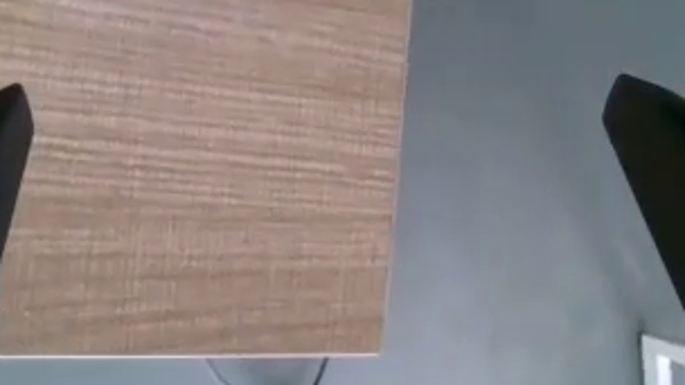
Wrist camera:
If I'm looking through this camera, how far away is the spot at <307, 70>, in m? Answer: 0.289 m
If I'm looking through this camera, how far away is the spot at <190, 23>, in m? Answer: 0.267 m
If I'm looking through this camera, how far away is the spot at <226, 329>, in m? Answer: 0.279 m
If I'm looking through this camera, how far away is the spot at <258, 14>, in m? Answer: 0.279 m
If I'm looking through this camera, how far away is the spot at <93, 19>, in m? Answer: 0.251 m
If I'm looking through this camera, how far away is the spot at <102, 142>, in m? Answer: 0.255 m
